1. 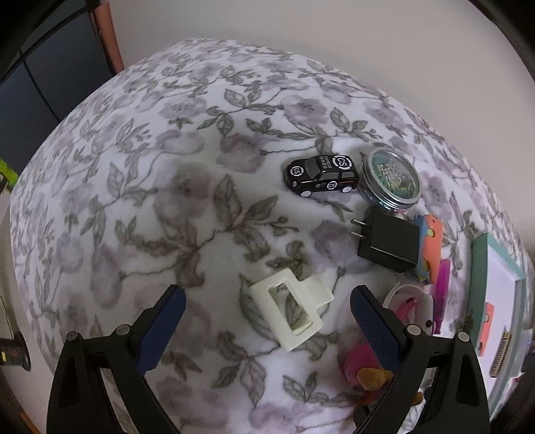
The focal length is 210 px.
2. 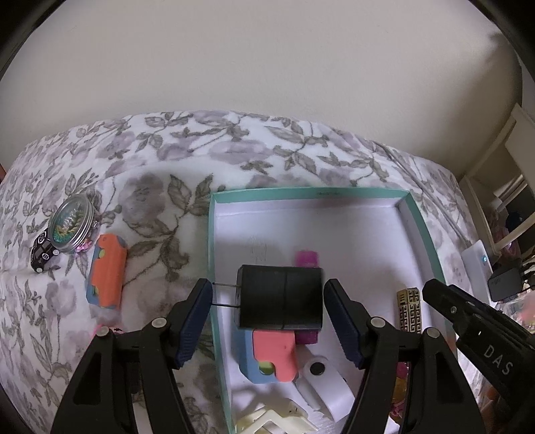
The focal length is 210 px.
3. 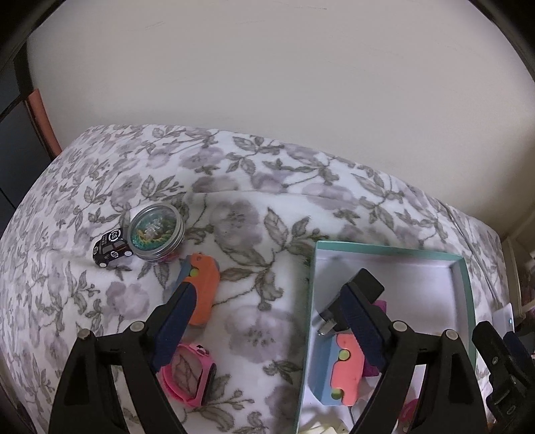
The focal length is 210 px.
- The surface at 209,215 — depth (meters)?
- 0.246 m
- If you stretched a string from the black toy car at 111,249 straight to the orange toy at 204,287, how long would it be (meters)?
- 0.131 m
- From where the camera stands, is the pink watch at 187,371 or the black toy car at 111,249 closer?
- The pink watch
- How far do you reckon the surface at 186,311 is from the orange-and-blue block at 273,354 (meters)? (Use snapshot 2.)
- 0.078 m
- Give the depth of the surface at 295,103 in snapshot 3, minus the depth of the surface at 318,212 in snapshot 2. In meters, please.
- 0.076 m
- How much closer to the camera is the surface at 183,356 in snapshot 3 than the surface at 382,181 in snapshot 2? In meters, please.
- 0.094 m
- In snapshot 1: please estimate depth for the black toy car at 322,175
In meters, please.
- 0.171 m
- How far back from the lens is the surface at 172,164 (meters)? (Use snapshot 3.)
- 0.303 m
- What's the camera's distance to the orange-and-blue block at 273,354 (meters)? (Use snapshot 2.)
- 0.124 m
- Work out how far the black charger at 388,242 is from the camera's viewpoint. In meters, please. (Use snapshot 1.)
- 0.146 m
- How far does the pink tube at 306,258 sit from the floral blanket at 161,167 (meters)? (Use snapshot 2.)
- 0.196 m
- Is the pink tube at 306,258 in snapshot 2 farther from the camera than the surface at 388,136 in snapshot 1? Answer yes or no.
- No
